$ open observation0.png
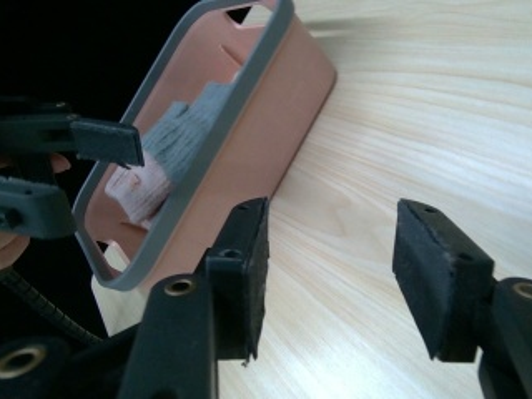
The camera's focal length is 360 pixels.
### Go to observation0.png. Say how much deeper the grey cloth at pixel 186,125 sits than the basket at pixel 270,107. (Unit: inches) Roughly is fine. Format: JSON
{"answer_in": 2}

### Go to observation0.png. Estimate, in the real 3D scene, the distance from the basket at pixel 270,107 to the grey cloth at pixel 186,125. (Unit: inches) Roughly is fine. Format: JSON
{"answer_in": 4}

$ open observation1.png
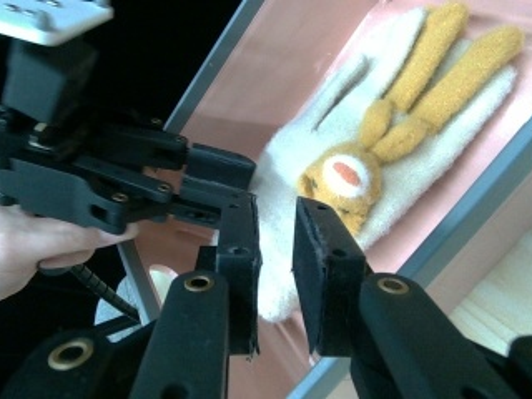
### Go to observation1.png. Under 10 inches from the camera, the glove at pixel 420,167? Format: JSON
{"answer": true}

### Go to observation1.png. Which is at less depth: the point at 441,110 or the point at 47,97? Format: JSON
{"answer": "point at 47,97"}

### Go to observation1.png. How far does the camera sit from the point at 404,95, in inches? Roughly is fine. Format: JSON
{"answer_in": 8}

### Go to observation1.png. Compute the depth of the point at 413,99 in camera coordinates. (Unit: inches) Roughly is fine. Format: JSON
{"answer_in": 8}

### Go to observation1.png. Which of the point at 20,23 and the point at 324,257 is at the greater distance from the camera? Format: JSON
{"answer": "point at 20,23"}

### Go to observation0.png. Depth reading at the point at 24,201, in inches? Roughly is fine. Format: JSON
{"answer_in": 6}

